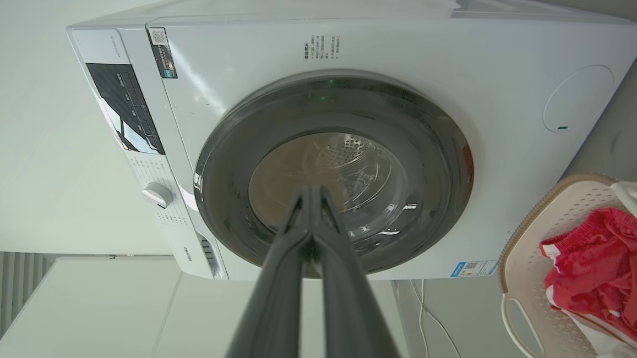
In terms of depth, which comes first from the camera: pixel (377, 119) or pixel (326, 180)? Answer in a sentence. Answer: The closer one is pixel (377, 119).
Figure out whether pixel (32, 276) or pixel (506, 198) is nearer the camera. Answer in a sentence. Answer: Pretty sure it's pixel (506, 198).
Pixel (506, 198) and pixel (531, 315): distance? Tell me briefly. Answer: Approximately 22.1 centimeters.
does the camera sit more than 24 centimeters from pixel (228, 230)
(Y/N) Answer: Y
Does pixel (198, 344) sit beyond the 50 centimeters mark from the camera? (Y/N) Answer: Y
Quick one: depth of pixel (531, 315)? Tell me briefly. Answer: About 49.3 centimeters from the camera.
